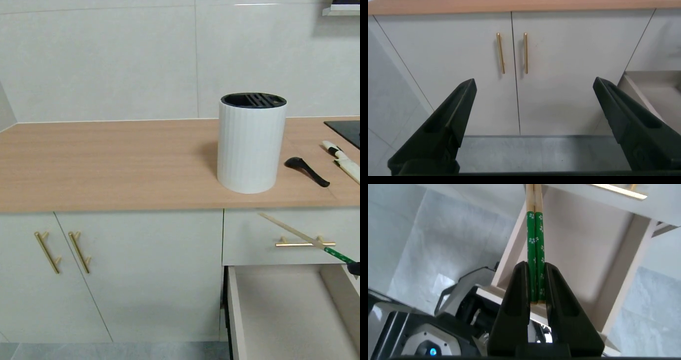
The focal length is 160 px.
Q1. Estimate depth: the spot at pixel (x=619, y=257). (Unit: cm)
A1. 53.1 cm.

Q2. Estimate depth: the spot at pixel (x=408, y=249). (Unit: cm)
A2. 115.8 cm.

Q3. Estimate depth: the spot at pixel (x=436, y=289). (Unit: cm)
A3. 112.8 cm.

